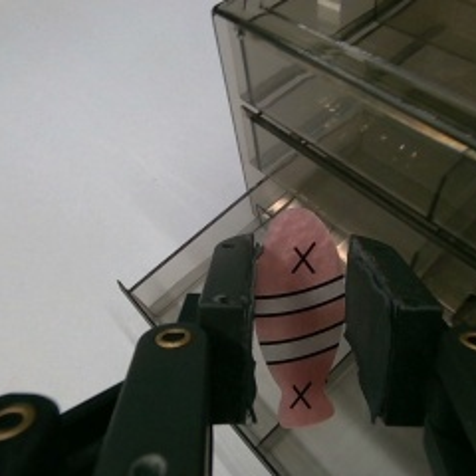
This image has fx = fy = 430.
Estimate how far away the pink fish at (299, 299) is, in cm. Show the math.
Actual span ≈ 5.0 cm
Endpoints: (299, 209), (299, 425)
Span in pixels = 425 - 209 = 216 px
Depth = focal length · actual span / span in pixels = 430 · 5.0 / 216 = 10.0 cm
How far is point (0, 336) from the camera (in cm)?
19.5
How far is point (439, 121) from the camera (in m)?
0.095
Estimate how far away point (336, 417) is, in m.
0.159
